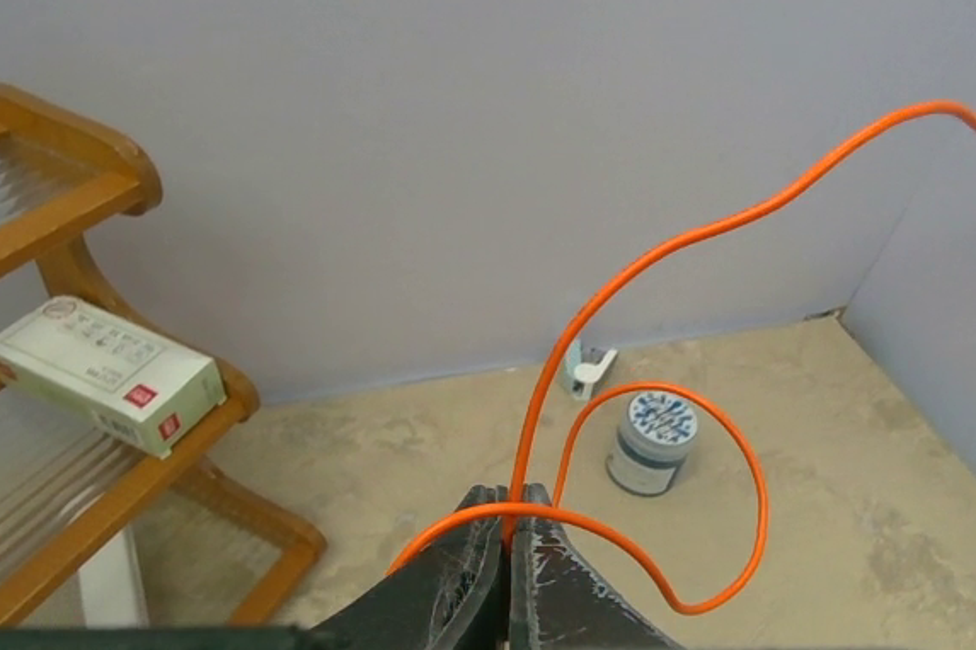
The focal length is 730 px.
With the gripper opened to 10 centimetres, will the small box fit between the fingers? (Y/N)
Y.
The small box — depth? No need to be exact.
Approx. 40 centimetres.
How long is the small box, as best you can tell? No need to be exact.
Approx. 12 centimetres.
